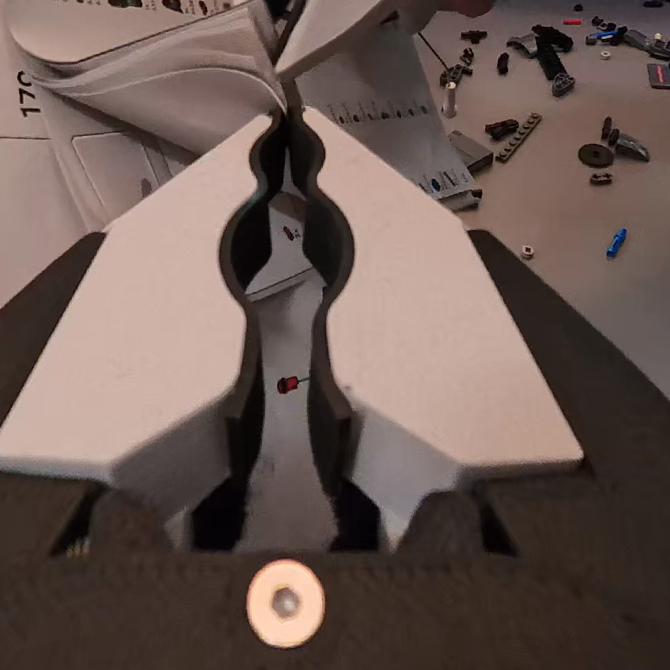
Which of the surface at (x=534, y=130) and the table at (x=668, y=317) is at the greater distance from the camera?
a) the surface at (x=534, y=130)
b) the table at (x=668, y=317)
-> a) the surface at (x=534, y=130)
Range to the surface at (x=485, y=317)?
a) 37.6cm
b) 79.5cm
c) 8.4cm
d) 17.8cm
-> c) 8.4cm
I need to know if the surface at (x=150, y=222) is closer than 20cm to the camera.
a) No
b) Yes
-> b) Yes
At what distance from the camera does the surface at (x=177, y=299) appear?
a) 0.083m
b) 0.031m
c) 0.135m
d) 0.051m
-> a) 0.083m
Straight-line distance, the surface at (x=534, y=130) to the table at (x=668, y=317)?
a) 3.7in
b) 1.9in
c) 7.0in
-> c) 7.0in
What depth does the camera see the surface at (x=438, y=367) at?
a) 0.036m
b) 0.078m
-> b) 0.078m
